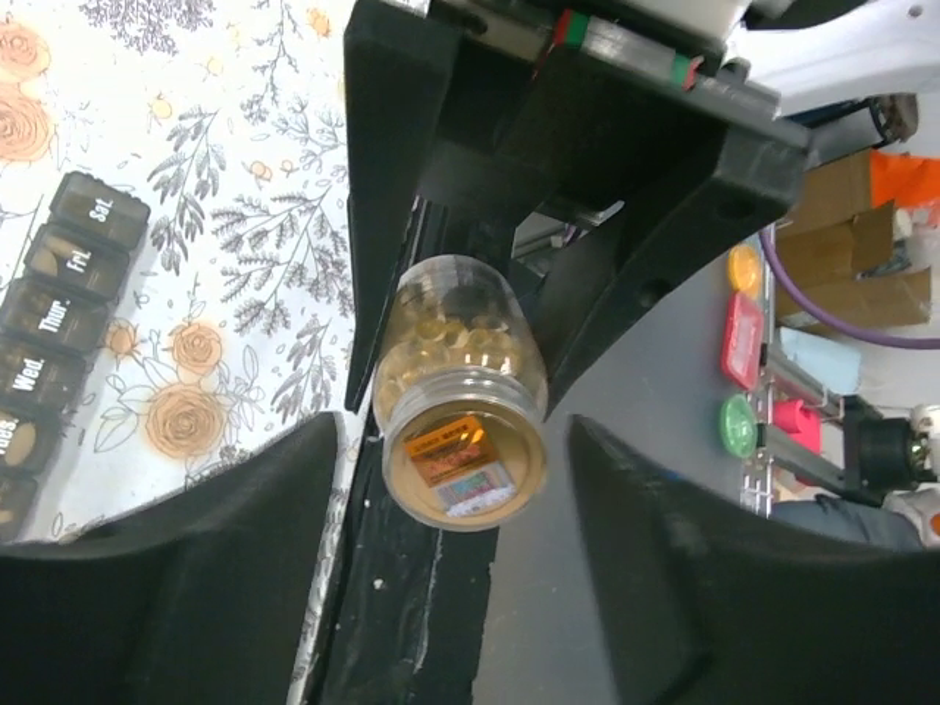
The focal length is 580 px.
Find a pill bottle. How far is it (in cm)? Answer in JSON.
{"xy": [461, 389], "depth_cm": 13.1}
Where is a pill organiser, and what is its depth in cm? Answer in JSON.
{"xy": [56, 309], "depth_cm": 26.2}
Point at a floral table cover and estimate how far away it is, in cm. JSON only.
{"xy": [200, 106], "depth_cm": 34.1}
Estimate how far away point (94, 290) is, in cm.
27.4
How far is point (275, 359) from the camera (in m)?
0.349
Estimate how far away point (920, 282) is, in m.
1.836
